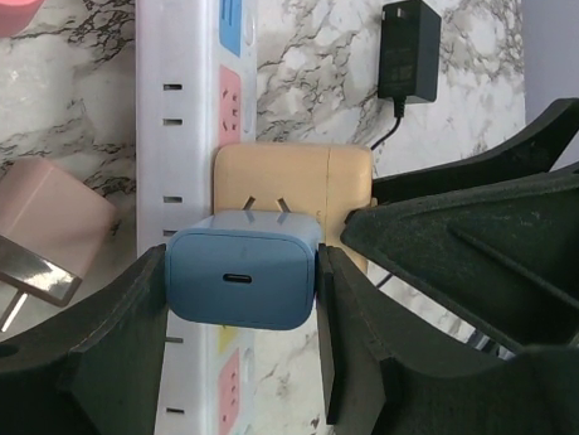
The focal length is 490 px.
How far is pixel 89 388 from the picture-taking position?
7.6 cm

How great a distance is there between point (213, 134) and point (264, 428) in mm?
217

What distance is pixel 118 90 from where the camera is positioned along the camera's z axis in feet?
0.72

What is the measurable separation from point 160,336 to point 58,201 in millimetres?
83

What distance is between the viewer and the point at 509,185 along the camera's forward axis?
0.17 m

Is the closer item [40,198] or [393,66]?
[40,198]

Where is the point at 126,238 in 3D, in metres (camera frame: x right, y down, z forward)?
(-0.077, 0.010, 0.231)

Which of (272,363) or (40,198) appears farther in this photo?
(272,363)

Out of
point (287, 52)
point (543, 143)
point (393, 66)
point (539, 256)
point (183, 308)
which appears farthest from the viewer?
point (393, 66)

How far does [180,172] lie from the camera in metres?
0.18

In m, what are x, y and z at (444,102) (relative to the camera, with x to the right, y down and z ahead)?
(0.152, -0.113, 0.485)

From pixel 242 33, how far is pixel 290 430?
0.855 feet

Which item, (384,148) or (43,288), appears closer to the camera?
(43,288)

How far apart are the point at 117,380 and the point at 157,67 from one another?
123 millimetres

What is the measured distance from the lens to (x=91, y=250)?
19.0 centimetres

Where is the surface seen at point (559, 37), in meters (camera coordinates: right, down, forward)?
(0.354, -0.236, 0.645)

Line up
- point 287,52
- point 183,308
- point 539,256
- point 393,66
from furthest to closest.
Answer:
point 393,66 → point 287,52 → point 539,256 → point 183,308

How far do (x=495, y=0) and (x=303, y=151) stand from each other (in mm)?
504

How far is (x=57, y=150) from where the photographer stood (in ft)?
0.66

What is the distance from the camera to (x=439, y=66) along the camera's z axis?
47.1 centimetres

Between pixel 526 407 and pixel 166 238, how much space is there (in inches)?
6.27

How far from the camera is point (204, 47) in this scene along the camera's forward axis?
6.92 inches

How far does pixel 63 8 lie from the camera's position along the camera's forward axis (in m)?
0.20
